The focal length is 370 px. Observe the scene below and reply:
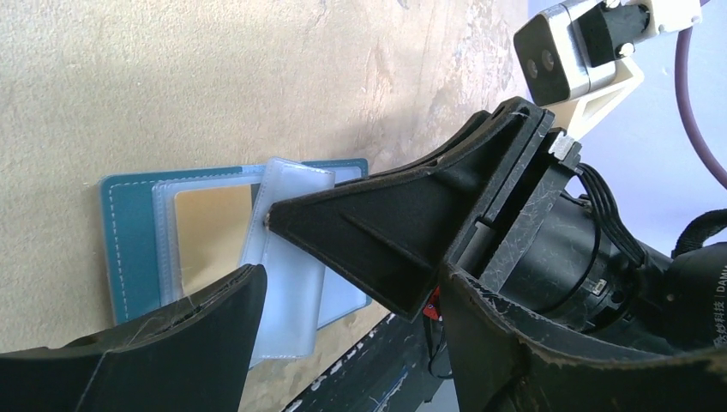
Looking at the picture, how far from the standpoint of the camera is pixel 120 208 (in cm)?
13.7

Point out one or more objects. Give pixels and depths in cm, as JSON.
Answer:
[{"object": "black table edge rail", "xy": [377, 378], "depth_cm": 28.9}]

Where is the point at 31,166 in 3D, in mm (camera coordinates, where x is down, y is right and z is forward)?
(-14, -108, 117)

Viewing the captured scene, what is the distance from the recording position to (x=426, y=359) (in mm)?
350

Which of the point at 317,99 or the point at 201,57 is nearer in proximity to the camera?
the point at 201,57

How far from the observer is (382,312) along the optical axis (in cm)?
29.6

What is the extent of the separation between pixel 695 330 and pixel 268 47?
21.7 cm

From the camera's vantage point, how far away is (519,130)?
0.143 metres

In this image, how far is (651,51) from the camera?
1.532 ft

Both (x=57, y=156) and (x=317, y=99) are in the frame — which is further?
(x=317, y=99)

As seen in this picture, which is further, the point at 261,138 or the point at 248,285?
the point at 261,138

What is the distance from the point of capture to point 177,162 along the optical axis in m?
0.154

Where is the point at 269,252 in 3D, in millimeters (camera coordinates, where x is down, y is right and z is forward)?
(20, -45, 168)

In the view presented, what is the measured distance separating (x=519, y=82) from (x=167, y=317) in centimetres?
55.2

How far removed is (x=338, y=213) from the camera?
6.17 inches

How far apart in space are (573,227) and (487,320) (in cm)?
9.6

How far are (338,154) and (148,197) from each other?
11.5 centimetres

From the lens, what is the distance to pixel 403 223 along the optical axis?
15.6cm
